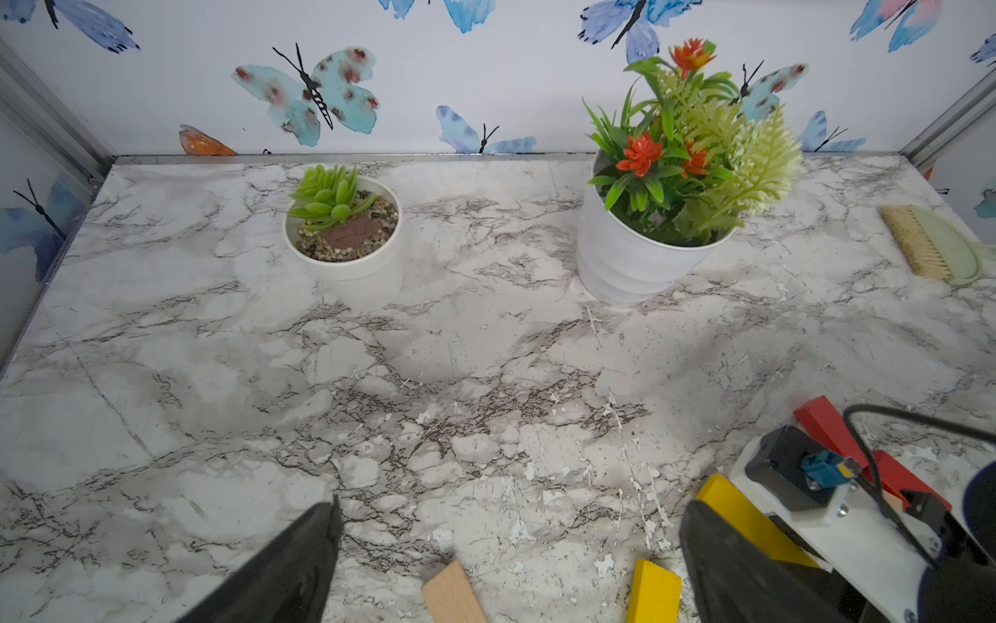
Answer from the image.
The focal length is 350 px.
How far are the tips of the gripper jaws from the small succulent pot @ (344, 237), in cm? Just the number.
Answer: 25.2
